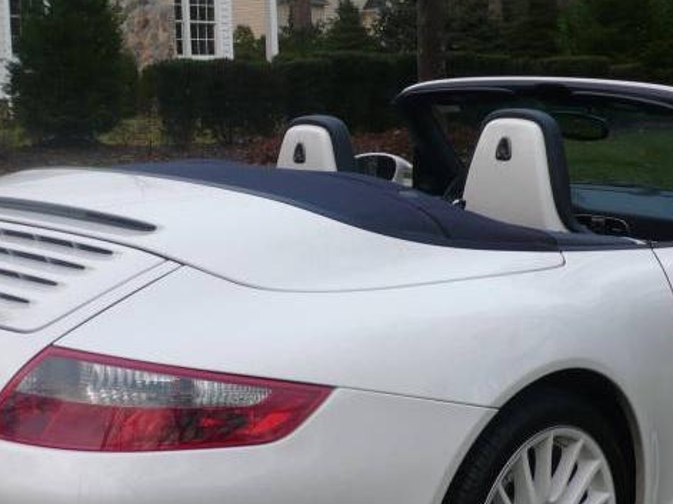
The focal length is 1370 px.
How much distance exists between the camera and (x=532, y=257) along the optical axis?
3248 mm

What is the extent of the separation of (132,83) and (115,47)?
1.54ft

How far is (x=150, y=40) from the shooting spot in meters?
27.8

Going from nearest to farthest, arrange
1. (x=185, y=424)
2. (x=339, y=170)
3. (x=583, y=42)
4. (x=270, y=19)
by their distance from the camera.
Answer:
(x=185, y=424)
(x=339, y=170)
(x=583, y=42)
(x=270, y=19)

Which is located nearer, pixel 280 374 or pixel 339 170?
pixel 280 374

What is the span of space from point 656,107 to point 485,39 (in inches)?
1171

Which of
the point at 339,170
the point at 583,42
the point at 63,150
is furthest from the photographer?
the point at 583,42

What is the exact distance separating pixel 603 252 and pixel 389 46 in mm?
33118

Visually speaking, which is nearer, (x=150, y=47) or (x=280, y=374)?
(x=280, y=374)

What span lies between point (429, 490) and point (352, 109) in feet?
51.3

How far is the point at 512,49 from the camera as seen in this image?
32.2 metres

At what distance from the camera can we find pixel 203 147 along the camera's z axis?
1686 centimetres

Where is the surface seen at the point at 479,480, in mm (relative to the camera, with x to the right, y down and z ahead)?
(298, 476, 2812)

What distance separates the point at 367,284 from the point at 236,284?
0.94ft

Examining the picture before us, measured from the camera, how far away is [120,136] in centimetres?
1697

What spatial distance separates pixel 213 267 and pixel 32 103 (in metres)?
13.8

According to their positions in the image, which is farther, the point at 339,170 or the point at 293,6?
the point at 293,6

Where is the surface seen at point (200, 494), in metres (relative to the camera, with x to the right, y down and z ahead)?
(-0.25, 0.44, 2.47)

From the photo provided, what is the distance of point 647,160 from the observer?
180 inches

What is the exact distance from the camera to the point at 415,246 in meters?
3.11

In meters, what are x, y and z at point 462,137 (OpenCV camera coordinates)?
(0.42, -0.38, 4.55)

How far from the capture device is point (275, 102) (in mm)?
17118

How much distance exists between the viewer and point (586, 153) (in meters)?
4.47
